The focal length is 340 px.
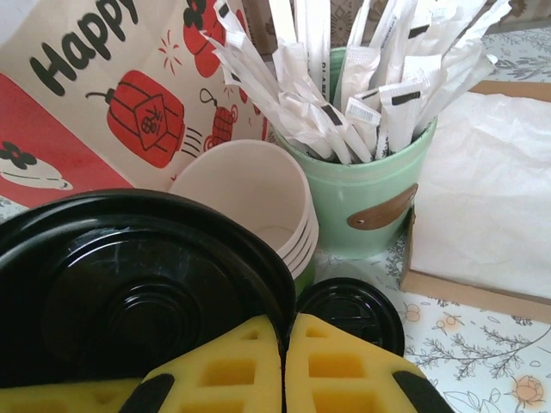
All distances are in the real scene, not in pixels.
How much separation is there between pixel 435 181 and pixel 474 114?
8.8 cm

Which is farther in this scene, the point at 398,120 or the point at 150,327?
the point at 398,120

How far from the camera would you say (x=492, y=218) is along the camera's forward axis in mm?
276

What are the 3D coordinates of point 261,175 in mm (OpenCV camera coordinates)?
(-12, -21, 232)

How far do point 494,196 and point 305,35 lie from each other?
0.21 meters

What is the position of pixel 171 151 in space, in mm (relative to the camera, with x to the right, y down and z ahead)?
(-67, -35, 211)

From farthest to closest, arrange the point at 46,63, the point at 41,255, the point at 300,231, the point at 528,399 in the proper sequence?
the point at 528,399 → the point at 300,231 → the point at 46,63 → the point at 41,255

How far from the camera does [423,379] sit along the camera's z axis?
0.06m

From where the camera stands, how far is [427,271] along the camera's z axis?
25.7 centimetres

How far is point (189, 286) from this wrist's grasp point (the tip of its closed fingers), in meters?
0.03

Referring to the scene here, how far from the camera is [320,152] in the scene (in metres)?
0.18

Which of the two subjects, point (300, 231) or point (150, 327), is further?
point (300, 231)

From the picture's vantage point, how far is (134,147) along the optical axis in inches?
7.18

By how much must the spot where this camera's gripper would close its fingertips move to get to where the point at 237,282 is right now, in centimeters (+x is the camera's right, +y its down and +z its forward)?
(-1.3, -1.4, 0.2)

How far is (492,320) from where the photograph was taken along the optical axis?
277 mm

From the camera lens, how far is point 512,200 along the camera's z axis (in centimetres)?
28.0

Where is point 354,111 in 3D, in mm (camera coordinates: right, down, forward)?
(31, -39, 137)

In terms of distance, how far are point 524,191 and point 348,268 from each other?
164mm

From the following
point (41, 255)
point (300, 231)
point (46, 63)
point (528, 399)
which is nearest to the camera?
point (41, 255)

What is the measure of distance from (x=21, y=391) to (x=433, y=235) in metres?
0.28

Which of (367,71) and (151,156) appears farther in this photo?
(151,156)

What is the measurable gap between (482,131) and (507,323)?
0.17m

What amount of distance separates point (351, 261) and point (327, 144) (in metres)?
0.18

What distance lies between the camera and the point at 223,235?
0.272 feet

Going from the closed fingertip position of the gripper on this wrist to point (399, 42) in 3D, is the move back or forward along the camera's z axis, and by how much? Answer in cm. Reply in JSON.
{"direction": "forward", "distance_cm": 4.1}

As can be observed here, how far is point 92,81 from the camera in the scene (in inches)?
6.04

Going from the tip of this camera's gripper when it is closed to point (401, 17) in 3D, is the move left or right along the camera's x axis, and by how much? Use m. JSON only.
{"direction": "right", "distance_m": 0.048}
